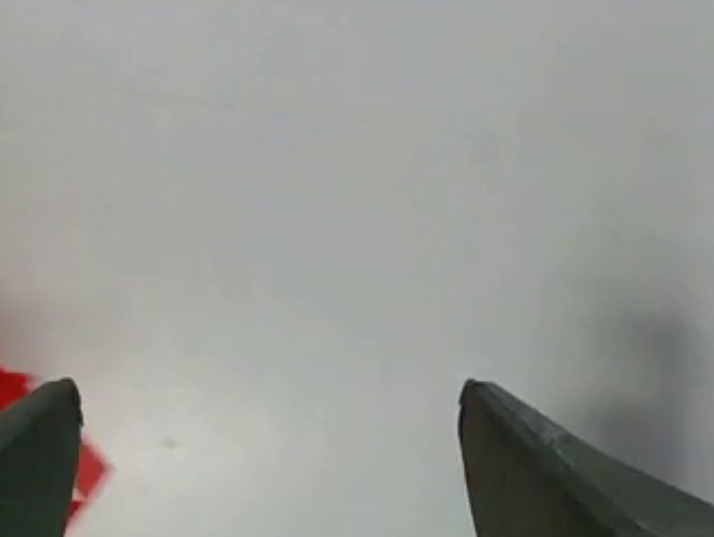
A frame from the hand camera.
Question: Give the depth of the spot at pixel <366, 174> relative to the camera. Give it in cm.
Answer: 39.6 cm.

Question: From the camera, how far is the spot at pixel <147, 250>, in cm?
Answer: Looks like 33.5 cm.

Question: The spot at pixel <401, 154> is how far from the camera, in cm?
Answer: That's 40.8 cm.

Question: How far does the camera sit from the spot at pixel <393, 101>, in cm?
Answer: It's about 40.9 cm away.

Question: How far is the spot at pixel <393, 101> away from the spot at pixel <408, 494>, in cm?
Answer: It comes to 18.1 cm.

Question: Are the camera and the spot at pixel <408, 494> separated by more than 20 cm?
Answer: yes

